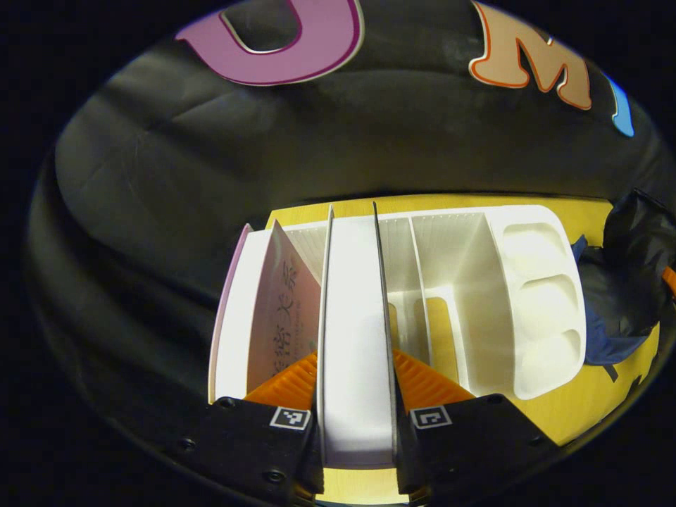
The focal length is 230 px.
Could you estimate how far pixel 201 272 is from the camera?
46.8cm

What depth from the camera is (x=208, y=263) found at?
467mm

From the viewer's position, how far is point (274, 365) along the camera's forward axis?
11.8 cm

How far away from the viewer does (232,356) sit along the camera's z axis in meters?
0.098

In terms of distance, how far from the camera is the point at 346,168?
36.0cm

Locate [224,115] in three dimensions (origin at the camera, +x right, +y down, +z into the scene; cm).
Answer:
(-17.7, -23.7, 24.8)

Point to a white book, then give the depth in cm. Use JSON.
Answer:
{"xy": [355, 339], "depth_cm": 11.2}

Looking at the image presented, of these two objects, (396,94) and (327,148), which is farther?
(327,148)

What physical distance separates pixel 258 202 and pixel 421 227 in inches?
13.03

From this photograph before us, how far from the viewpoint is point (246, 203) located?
41.9 centimetres

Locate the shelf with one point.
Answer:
(541, 303)

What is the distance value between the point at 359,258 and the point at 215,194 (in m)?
0.366

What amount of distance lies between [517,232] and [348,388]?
24.1 centimetres

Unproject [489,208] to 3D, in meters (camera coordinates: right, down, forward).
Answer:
(0.163, -0.057, 0.200)

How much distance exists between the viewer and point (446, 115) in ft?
0.802

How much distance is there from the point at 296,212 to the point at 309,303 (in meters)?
0.291

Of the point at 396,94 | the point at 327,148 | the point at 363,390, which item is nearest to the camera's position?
the point at 363,390

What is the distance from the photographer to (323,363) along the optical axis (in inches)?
4.11

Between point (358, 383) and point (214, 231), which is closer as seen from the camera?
point (358, 383)
